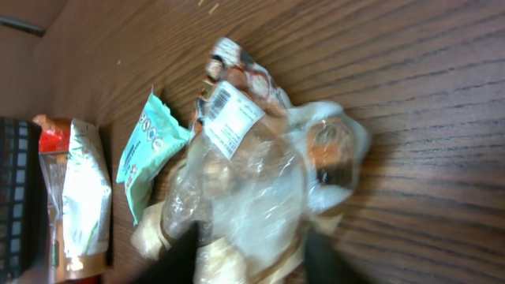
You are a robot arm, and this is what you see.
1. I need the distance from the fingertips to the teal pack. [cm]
18.1cm
